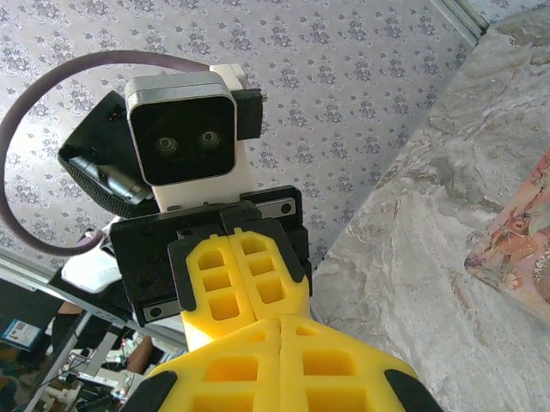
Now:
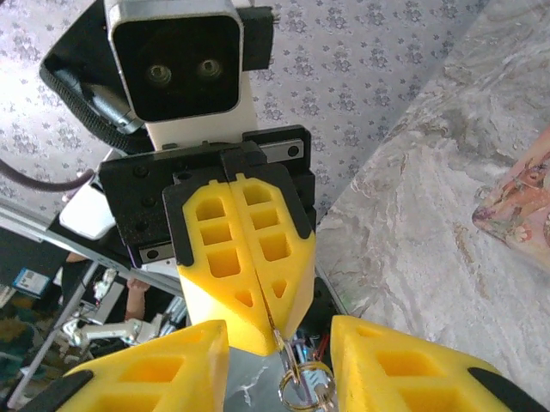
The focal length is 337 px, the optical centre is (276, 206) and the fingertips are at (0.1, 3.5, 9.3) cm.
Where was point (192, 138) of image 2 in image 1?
[194, 200]
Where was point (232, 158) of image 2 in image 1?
[230, 215]
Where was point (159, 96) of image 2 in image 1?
[166, 163]
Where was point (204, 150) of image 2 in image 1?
[205, 209]
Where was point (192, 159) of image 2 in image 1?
[195, 217]
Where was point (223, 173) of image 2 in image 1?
[222, 228]
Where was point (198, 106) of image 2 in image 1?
[199, 171]
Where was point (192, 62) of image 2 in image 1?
[195, 134]
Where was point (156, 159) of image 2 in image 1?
[162, 218]
